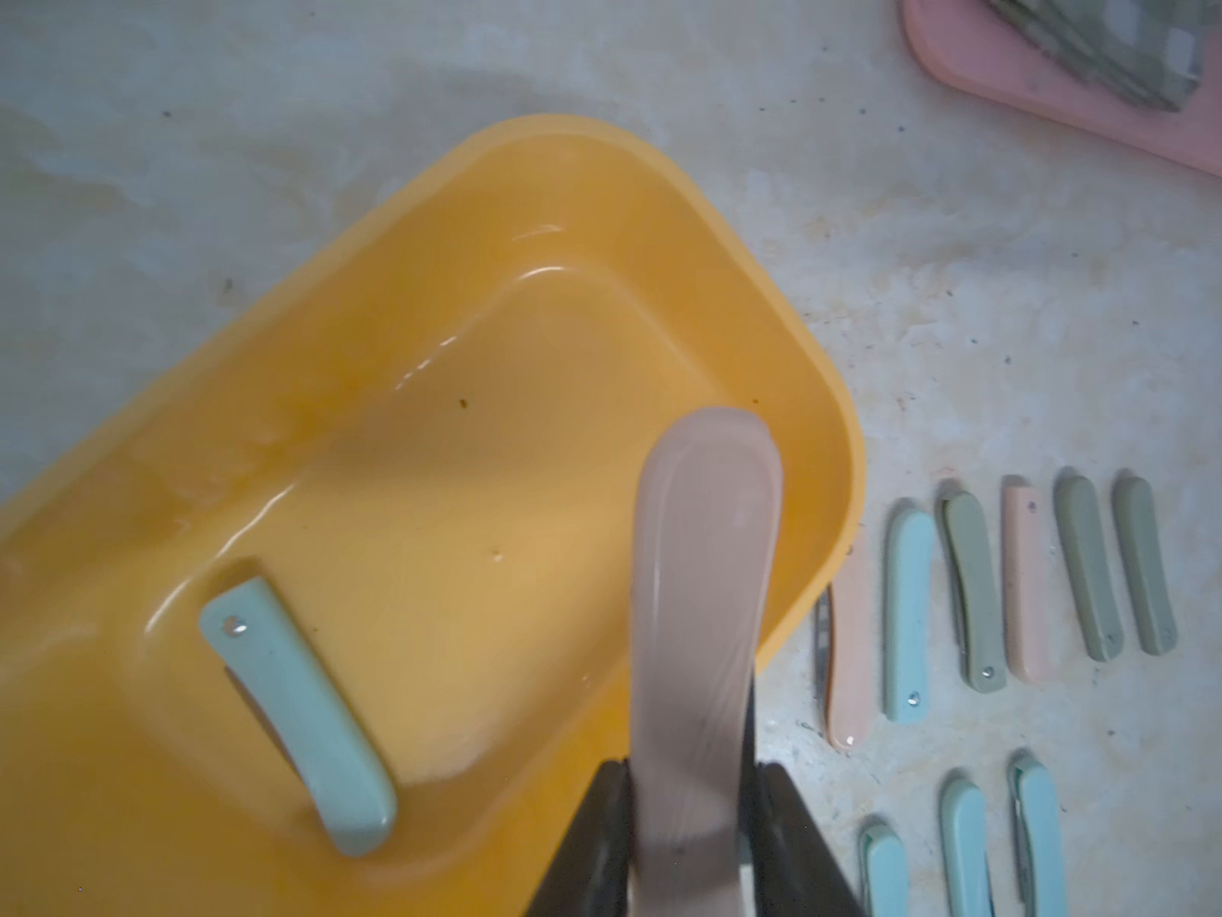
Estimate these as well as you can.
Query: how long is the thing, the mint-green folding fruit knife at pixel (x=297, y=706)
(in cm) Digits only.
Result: 9.6
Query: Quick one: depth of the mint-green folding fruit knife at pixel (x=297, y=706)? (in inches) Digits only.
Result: 6.7
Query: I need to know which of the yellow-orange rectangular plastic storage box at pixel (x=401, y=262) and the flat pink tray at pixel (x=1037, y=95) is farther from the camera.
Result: flat pink tray
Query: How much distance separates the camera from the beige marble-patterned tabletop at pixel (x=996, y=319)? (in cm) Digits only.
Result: 28.2
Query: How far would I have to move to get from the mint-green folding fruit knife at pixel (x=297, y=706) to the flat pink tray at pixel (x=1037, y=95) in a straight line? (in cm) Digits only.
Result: 43.7
